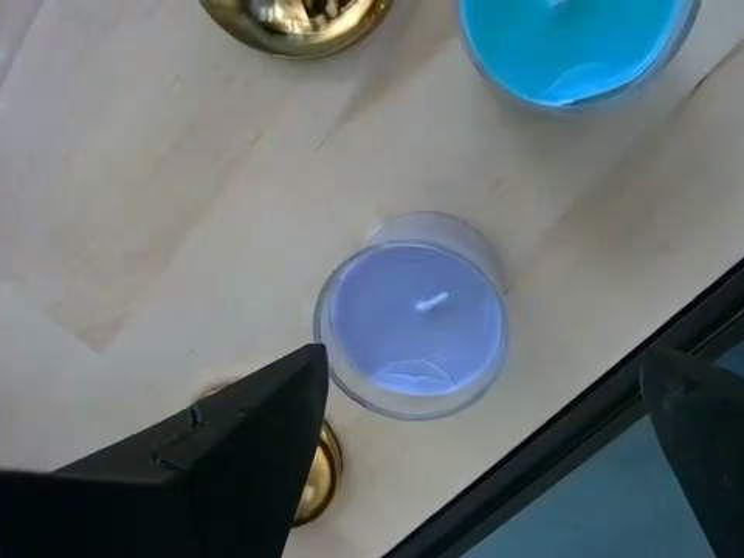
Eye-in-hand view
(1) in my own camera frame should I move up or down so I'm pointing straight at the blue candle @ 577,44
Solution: Up
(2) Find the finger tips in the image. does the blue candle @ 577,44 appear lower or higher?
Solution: Higher
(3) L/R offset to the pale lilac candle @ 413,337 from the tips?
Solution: Left: 1.7 cm
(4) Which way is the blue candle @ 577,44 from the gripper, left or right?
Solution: Right
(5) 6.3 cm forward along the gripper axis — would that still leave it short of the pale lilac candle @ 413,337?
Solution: No
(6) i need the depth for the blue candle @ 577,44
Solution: 11.2 cm
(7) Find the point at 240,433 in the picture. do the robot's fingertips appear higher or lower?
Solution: Higher
